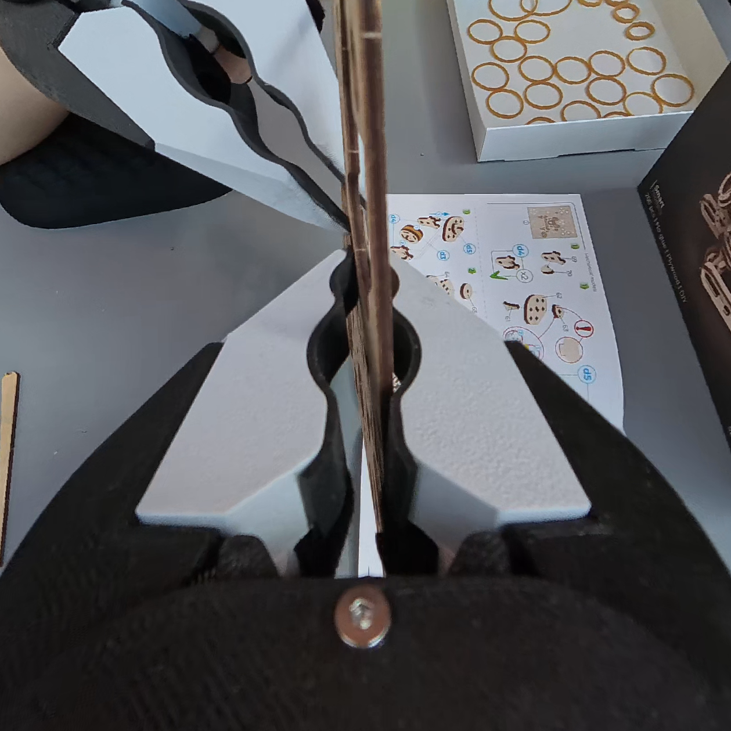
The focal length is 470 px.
**Question:** Please identify which of point (x=525, y=208) and point (x=350, y=9) is nearest the camera.
**Answer:** point (x=350, y=9)

**Question:** Between the white box near (x=567, y=149) and the wooden sheet near (x=360, y=119), which is at greater depth?
**Answer:** the white box

**Question:** I want to know how far point (x=350, y=9) is from point (x=525, y=208). A rough figure will do.
**Answer:** 27cm

**Question:** Where along the depth axis is the table near (x=126, y=312), counting from the camera? A rough figure will do.
**Answer:** 30cm

**Question:** does the camera sit more than 3cm from point (x=295, y=669)
(Y/N)
**Answer:** Y

**Question:** camera to point (x=300, y=24) distance pls
A rough figure will do.
**Answer:** 12cm

**Question:** Depth difference? point (x=678, y=197) vs. point (x=183, y=383). A rough figure will do.
**Answer:** 17cm

